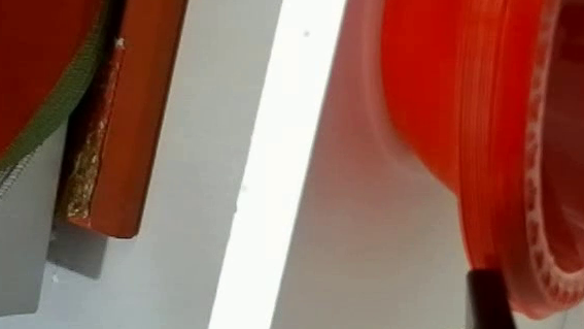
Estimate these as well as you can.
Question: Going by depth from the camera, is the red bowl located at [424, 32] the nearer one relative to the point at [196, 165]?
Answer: Yes

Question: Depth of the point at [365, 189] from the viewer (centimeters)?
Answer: About 21.4 cm.

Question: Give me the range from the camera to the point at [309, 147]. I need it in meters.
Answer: The point at [309, 147] sits about 0.192 m away.

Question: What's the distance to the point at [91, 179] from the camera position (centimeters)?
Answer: Estimated at 62.6 cm.

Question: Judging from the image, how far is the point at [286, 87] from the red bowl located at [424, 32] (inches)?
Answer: The distance is about 1.5 in.

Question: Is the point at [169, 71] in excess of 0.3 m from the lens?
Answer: Yes

